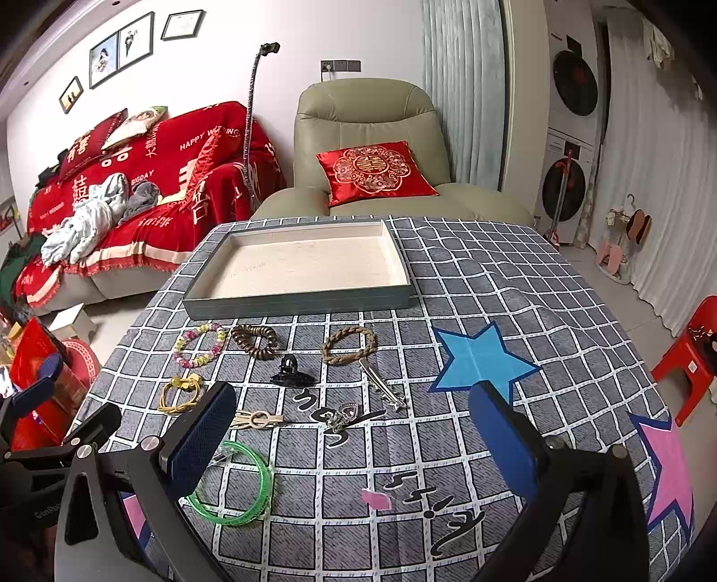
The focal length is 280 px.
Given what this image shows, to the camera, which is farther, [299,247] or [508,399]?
[299,247]

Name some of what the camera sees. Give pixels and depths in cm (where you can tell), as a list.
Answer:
- checked tablecloth [471, 287]: 36.9 cm
- tray [296, 300]: 31.7 cm
- green bangle [242, 486]

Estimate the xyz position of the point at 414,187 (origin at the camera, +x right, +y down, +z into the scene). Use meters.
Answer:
(0.243, -0.452, 0.965)

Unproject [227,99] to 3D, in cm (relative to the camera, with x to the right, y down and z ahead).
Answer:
(-79.6, -133.5, 127.8)

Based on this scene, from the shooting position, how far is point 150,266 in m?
0.98

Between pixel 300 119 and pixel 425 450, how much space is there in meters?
1.44

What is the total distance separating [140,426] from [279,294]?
0.731ft

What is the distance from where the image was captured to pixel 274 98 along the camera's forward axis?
1.33 meters

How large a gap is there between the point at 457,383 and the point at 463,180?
1328mm

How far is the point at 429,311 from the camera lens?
329 mm

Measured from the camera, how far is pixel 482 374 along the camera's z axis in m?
0.25

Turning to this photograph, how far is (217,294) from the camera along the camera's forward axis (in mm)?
369

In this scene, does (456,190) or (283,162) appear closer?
(456,190)

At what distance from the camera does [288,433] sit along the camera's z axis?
0.702ft

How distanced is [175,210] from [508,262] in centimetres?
126.9

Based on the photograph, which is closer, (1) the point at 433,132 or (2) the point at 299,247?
(2) the point at 299,247

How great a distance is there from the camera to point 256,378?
0.26 m

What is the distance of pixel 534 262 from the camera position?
0.42 metres
